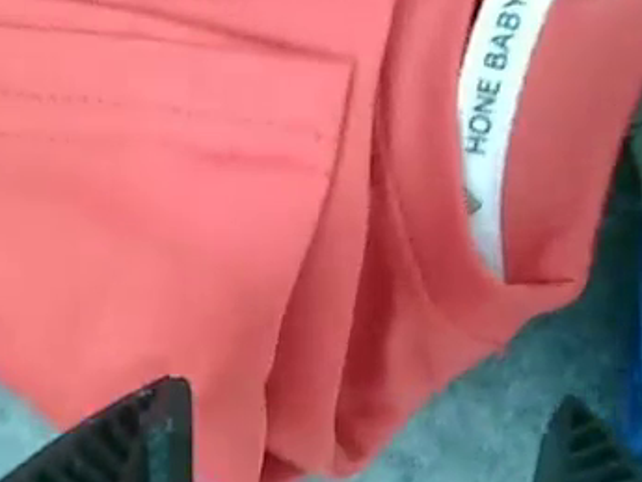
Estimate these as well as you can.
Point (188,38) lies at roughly 15.3 cm from the camera.
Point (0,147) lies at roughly 15.0 cm from the camera.
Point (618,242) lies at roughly 18.9 cm from the camera.
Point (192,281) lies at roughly 15.6 cm from the camera.
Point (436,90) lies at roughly 15.2 cm from the camera.
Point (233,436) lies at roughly 15.9 cm from the camera.
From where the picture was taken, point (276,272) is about 15.5 cm away.
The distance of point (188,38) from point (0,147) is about 4.0 cm.
